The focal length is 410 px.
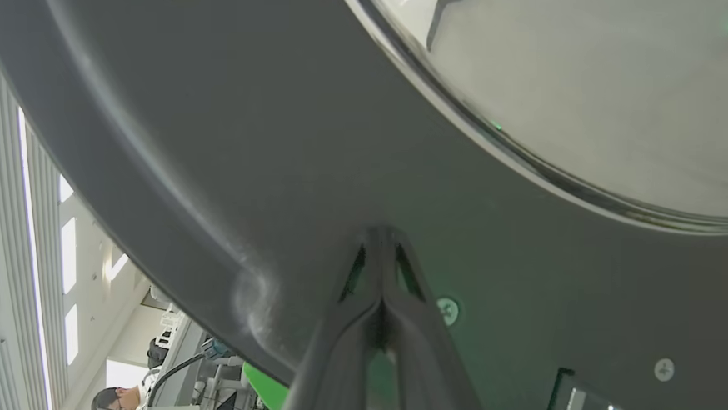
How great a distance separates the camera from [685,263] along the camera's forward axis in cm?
13.2

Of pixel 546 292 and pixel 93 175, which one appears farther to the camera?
pixel 546 292

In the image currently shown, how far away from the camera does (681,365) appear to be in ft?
0.43

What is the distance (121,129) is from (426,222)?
0.279 feet

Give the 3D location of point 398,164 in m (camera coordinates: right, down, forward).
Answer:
(0.010, -0.012, 0.118)

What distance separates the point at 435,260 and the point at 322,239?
0.109 ft

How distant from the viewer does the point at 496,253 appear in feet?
0.40

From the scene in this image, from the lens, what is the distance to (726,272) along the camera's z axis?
135mm

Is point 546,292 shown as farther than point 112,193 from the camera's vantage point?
Yes

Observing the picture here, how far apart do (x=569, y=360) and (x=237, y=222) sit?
0.11 m

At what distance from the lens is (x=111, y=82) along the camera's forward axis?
103 mm

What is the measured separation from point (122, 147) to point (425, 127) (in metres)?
0.08

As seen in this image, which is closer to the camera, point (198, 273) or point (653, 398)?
point (198, 273)

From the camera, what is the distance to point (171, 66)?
105 mm

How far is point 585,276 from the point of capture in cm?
12.5

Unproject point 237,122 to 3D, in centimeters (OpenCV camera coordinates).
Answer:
(-3.4, -2.2, 10.9)

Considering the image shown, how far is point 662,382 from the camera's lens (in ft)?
0.43

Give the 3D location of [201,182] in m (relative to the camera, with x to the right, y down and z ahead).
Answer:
(-0.043, -0.006, 0.110)

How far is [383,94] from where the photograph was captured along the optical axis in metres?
0.12

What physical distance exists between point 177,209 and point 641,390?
15.4 cm

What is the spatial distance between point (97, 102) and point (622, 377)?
172mm
